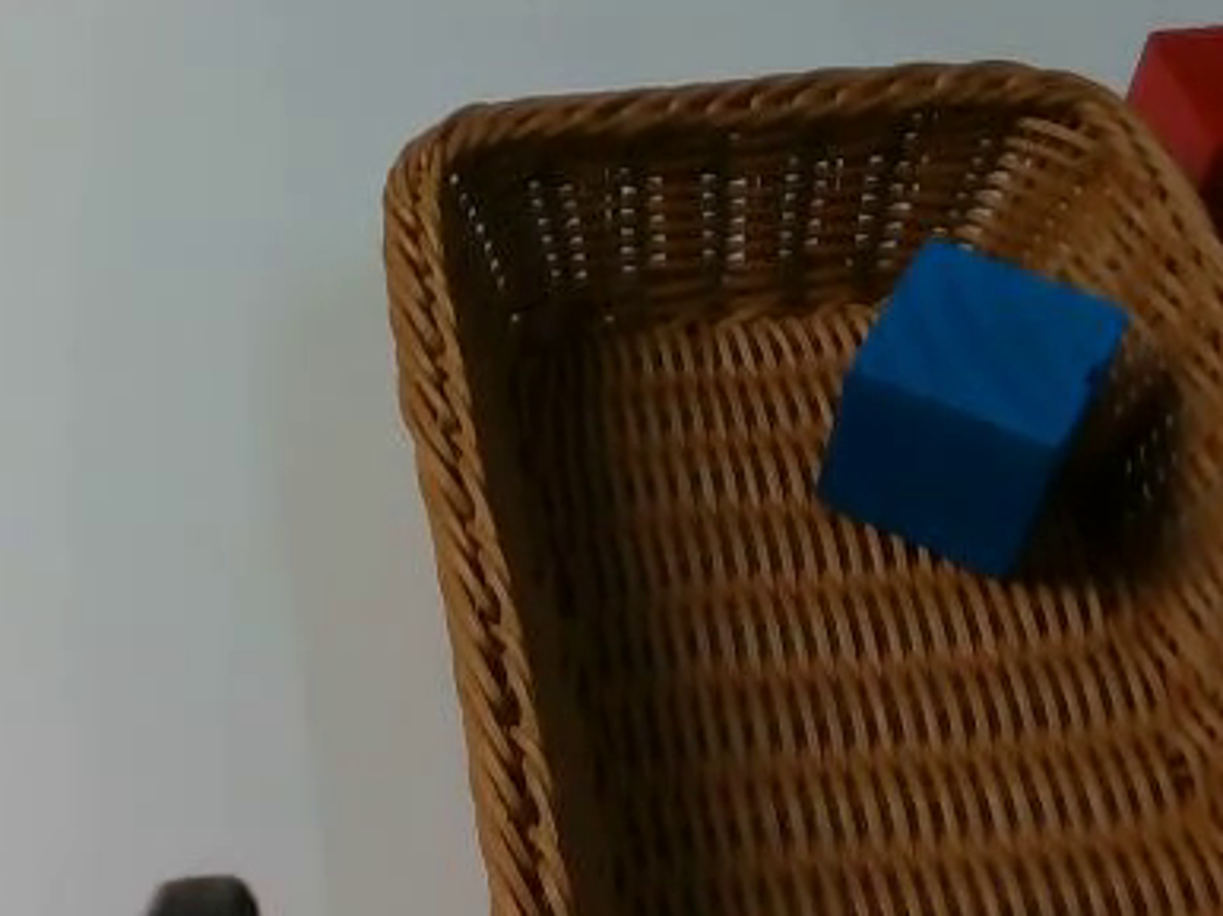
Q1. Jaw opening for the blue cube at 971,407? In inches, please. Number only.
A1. 2.0

